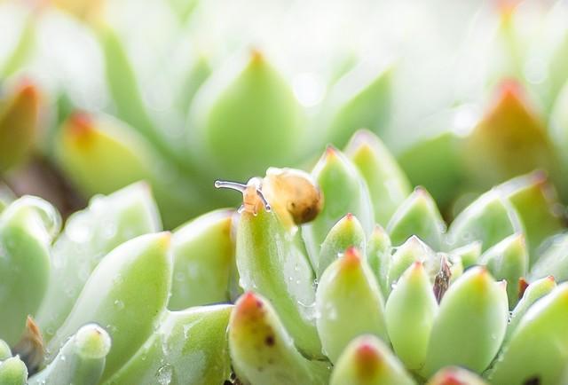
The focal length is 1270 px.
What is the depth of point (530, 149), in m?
0.189
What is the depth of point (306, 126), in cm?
20.1
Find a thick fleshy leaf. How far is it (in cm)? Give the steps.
Pixel: (92, 247)
Edges: (35, 319), (144, 184)
Span in pixels = √((144 - 35)² + (319 - 184)²) = 174 px
True span ≈ 2.1 cm
Depth = focal length × true span / span in pixels = 1270 × 2.1 / 174 = 15.3 cm
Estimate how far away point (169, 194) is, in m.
0.198
